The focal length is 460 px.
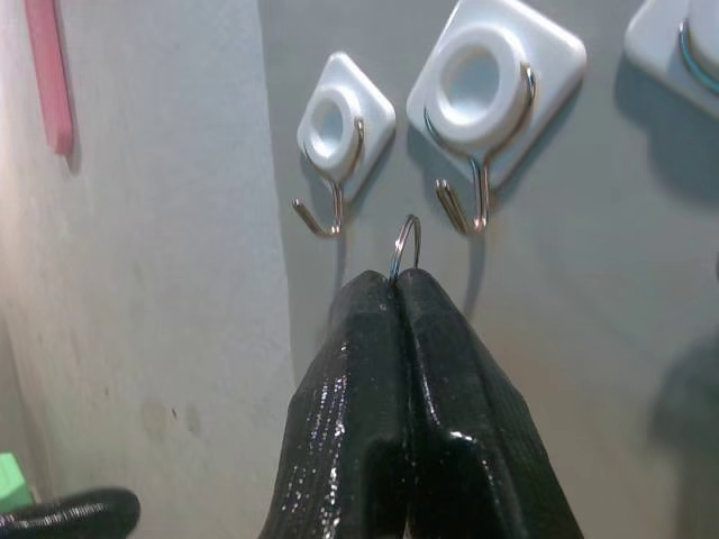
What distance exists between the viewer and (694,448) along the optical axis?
0.315ft

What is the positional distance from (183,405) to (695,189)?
0.363m

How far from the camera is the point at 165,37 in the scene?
296mm

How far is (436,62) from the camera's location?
0.130 metres

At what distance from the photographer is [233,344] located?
27.6 cm

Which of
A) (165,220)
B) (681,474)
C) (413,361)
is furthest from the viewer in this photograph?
(165,220)

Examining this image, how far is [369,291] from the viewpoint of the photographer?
83 mm

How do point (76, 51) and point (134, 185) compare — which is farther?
point (76, 51)

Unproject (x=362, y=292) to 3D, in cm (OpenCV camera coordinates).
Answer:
(0.1, 0.5, 8.3)

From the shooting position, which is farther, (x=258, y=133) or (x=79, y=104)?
(x=79, y=104)

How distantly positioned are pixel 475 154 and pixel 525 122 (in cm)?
1.6

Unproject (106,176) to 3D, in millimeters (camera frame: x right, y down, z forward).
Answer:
(-256, -87, 460)

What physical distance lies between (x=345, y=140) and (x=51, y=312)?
86.8 centimetres

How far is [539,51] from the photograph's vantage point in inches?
4.15

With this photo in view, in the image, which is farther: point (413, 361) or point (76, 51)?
point (76, 51)

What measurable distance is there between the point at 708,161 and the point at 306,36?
0.484 feet

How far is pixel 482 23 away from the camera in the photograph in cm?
11.8

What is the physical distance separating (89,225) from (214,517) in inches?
14.84

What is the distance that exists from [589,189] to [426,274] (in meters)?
0.046

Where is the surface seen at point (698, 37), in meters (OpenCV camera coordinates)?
(0.064, -0.043, 0.086)

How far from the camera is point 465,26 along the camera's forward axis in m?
0.121

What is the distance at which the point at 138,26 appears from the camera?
334 mm

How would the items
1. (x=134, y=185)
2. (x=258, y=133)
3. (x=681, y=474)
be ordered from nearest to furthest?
(x=681, y=474)
(x=258, y=133)
(x=134, y=185)
